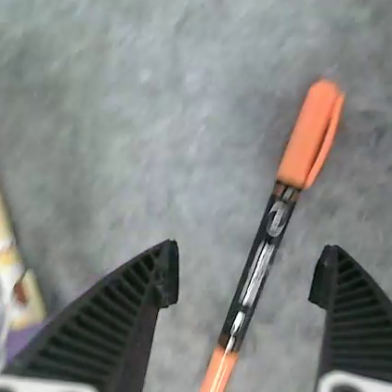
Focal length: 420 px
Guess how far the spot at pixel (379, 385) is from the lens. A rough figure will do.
about 7 centimeters
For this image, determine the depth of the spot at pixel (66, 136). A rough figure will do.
about 20 centimeters
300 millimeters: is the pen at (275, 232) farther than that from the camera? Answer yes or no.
no
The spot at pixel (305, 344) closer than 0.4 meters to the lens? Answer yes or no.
yes
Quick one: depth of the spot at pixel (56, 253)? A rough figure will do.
about 20 centimeters
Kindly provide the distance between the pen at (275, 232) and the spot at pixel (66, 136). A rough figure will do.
about 11 centimeters
